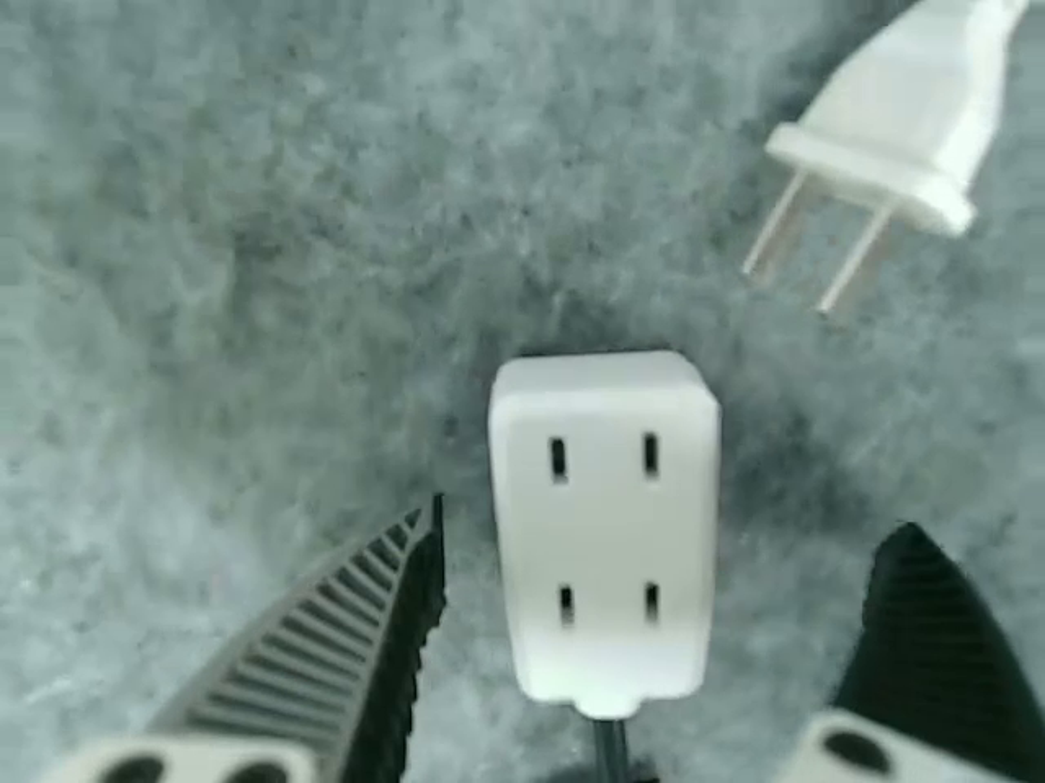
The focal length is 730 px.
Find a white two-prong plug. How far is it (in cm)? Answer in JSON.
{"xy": [907, 132], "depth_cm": 8.8}
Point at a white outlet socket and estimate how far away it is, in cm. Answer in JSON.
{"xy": [604, 522], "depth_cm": 10.3}
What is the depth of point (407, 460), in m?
0.126
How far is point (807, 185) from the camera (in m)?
0.103
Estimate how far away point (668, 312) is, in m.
0.116
